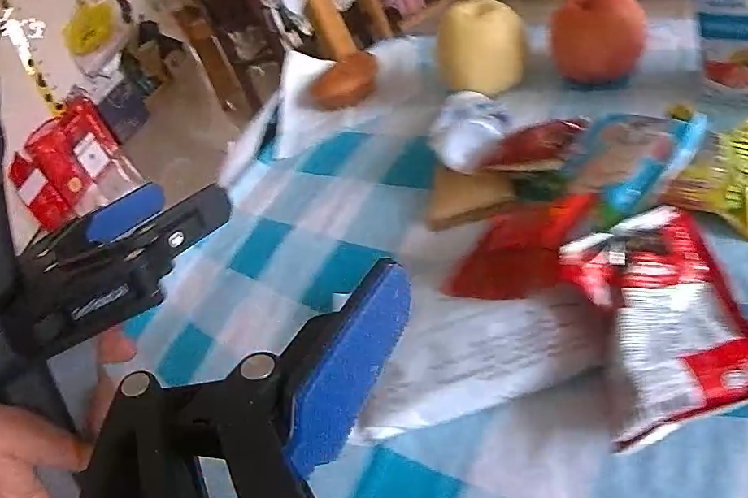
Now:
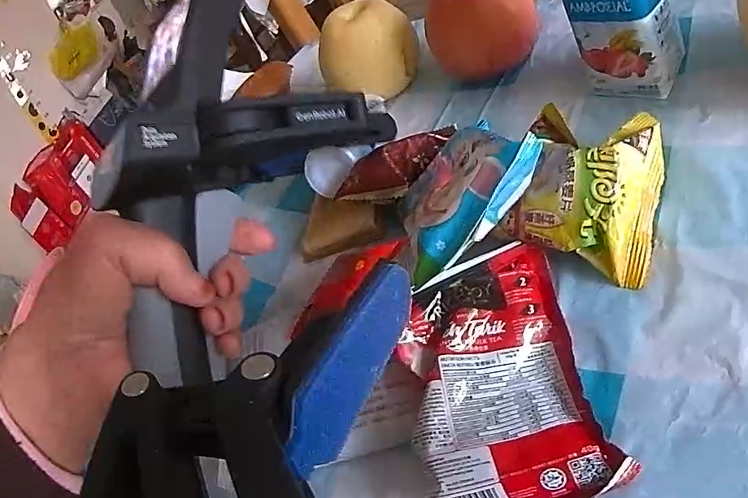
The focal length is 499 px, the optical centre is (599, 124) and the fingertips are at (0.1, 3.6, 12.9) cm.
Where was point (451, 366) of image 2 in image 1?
[636, 298]
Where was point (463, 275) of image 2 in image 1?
[638, 226]
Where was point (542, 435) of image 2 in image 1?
[720, 347]
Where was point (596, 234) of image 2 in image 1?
[738, 198]
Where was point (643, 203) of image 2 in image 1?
out of view
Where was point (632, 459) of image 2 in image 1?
out of view
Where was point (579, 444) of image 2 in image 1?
out of view
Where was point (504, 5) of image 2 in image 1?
[628, 20]
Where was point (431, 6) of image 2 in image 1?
[555, 14]
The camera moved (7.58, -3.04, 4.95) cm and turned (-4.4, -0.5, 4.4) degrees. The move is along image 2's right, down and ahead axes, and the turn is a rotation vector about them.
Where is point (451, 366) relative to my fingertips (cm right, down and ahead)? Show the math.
In image 1: (636, 298)
Lens distortion: too large to triangulate
Depth by eye ~ 15.8 cm
Right of the camera ~ -5.3 cm
Down from the camera ~ 8.6 cm
From the fingertips = (right, down, depth) - fingertips = (-5.3, 8.6, 15.8) - (0.1, 3.6, 12.9) = (-5.4, 5.0, 2.9) cm
Between the fingers? no
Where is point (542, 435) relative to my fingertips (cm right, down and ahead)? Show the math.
In image 1: (720, 347)
Lens distortion: too large to triangulate
Depth by eye ~ 14.1 cm
Right of the camera ~ -1.9 cm
Down from the camera ~ 10.2 cm
From the fingertips = (right, down, depth) - fingertips = (-1.9, 10.2, 14.1) - (0.1, 3.6, 12.9) = (-2.0, 6.6, 1.2) cm
Between the fingers? no
